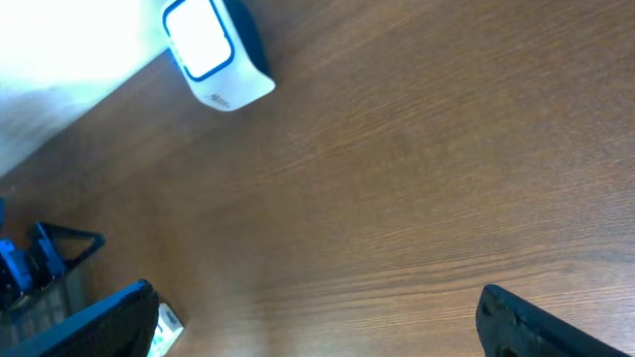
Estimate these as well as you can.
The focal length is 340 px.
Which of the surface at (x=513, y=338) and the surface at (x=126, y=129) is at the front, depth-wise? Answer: Closer: the surface at (x=513, y=338)
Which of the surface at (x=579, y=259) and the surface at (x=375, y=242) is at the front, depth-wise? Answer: Closer: the surface at (x=579, y=259)
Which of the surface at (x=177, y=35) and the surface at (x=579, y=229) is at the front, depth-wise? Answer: Closer: the surface at (x=579, y=229)
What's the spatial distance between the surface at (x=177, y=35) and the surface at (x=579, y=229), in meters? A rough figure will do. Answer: approx 0.45 meters
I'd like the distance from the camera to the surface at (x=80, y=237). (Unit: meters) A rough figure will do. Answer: 0.38 meters or so.
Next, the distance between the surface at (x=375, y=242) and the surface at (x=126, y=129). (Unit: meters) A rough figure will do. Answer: It comes to 0.45 meters.
